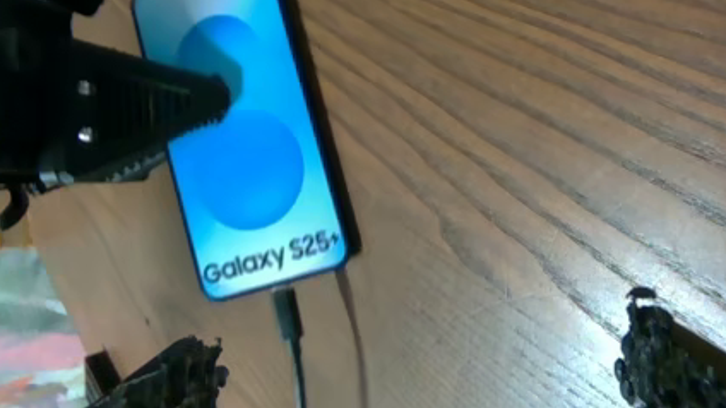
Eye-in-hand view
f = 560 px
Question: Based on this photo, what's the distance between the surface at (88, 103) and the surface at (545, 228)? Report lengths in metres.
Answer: 0.205 m.

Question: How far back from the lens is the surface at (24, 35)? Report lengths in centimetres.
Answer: 24.5 cm.

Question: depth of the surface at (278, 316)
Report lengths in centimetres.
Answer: 29.5 cm.

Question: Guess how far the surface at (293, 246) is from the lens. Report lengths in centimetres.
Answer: 26.1 cm.

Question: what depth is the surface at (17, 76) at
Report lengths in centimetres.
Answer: 24.3 cm.

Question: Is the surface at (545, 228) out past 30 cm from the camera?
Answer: No.

